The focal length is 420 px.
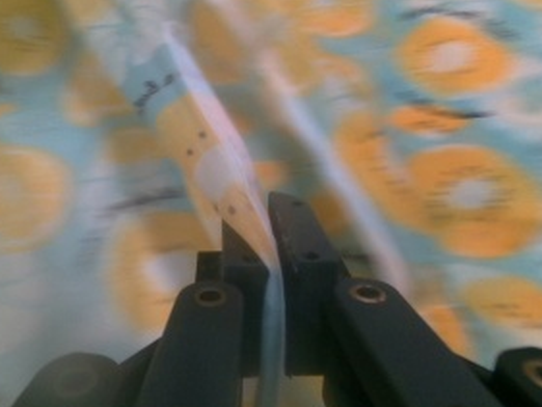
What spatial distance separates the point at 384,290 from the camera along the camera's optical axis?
7.4 cm

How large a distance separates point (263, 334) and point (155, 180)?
0.292ft

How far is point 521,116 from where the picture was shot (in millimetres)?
171

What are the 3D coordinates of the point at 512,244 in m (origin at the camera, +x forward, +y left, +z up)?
(0.129, -0.069, -0.012)

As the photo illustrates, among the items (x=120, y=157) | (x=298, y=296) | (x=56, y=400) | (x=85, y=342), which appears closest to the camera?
(x=56, y=400)

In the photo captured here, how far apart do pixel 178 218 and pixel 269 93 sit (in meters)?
0.064

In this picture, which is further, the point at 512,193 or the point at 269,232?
the point at 512,193

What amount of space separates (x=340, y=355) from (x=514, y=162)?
0.379 ft

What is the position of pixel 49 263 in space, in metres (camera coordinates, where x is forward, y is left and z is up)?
(0.129, 0.072, -0.019)

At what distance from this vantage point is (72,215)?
142mm

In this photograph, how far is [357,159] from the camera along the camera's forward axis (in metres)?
0.156

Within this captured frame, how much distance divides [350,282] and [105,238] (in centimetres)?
9.2

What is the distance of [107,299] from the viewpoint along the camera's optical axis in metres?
0.121

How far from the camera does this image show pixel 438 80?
0.180m

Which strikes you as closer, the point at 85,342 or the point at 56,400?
the point at 56,400

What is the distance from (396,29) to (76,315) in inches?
6.99

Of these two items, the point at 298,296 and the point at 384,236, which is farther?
the point at 384,236

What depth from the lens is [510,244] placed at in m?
0.129

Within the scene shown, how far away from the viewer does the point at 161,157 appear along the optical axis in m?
0.156

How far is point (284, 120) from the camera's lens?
0.536ft

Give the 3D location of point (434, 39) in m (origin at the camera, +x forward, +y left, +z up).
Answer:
(0.193, -0.072, 0.072)

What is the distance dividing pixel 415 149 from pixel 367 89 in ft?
0.114

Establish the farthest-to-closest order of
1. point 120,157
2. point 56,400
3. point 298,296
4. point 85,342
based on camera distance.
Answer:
1. point 120,157
2. point 85,342
3. point 298,296
4. point 56,400
